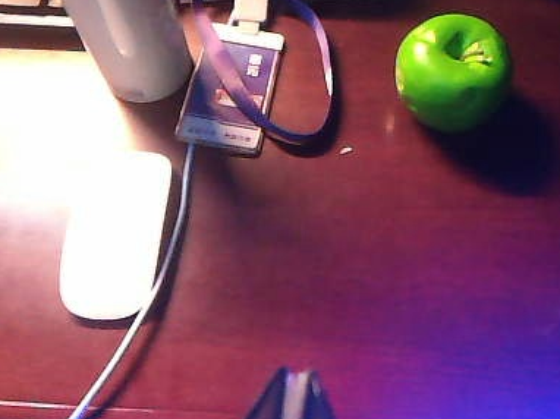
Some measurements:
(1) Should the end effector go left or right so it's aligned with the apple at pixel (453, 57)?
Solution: Looks like right.
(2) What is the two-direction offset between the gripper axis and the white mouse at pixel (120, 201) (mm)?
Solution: The gripper should go 151mm to the left and 184mm down.
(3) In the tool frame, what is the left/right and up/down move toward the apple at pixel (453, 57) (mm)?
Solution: In the gripper's own frame, pointing the fingers straight at the apple at pixel (453, 57) calls for a shift of 69mm to the right and 104mm down.
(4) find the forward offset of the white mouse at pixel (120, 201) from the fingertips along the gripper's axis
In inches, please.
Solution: Approx. 11.4in.
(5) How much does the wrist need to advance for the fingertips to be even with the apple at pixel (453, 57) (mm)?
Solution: The apple at pixel (453, 57) is 346mm ahead.
